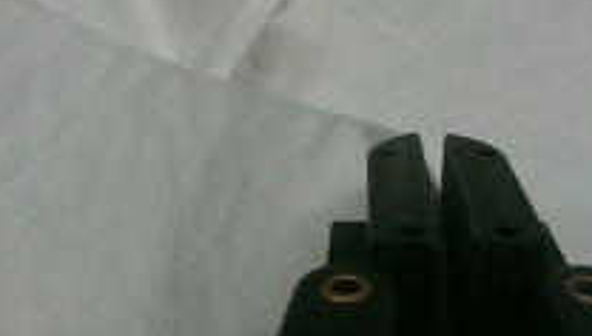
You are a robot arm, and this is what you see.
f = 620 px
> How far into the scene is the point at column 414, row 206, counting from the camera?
8.5 cm.
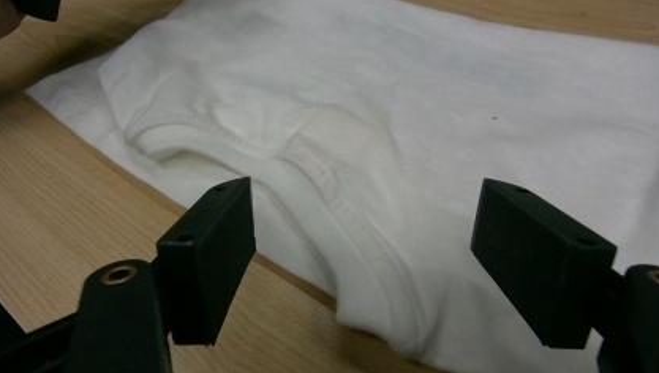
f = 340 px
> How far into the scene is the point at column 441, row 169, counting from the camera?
15.3 cm.
